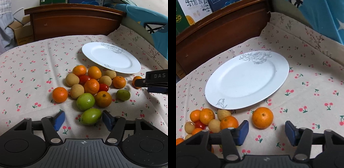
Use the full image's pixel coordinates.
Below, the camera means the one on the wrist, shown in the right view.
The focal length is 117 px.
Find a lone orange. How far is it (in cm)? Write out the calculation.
Location: (262, 117)
Endpoints: (253, 125), (271, 110)
Span in pixels = √((271 - 253)² + (125 - 110)²) = 23 px
Physical span ≈ 3.5 cm
Depth = focal length × physical span / span in pixels = 117 × 3.5 / 23 = 17.8 cm
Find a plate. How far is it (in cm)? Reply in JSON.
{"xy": [246, 80], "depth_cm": 26.3}
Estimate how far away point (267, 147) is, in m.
0.159
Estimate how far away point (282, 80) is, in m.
0.218
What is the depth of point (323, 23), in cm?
15.8
